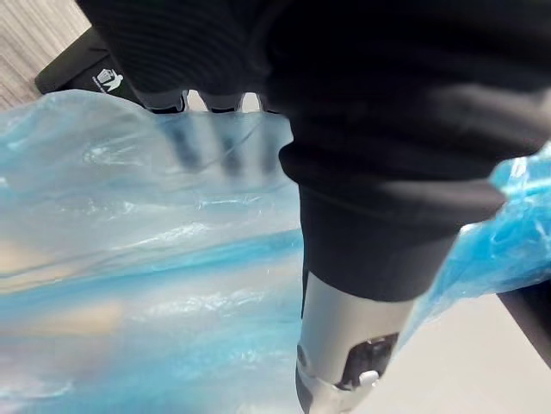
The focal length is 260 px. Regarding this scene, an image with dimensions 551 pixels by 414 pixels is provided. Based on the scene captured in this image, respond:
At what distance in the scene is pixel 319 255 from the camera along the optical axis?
0.223 ft

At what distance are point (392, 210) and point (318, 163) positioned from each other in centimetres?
1.8

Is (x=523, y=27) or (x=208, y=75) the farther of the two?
(x=208, y=75)

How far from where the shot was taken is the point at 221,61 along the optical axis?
2.84 inches

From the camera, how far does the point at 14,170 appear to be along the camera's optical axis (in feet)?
0.440

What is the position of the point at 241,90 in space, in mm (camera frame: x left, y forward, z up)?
(14, 87, 41)

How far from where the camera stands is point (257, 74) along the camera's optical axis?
0.064 meters

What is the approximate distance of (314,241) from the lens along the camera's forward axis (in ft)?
0.222

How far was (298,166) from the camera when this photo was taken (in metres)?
0.061

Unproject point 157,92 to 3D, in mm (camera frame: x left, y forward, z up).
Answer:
(48, 100, 46)

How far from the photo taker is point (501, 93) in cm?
5.0

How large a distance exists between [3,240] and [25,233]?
0.014m

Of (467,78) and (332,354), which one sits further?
(332,354)

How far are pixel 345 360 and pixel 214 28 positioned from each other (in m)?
0.094

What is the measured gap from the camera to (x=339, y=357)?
77 millimetres

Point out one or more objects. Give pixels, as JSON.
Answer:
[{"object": "bag", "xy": [130, 259]}]

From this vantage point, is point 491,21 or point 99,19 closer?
point 491,21

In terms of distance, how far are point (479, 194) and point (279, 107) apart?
4.7cm
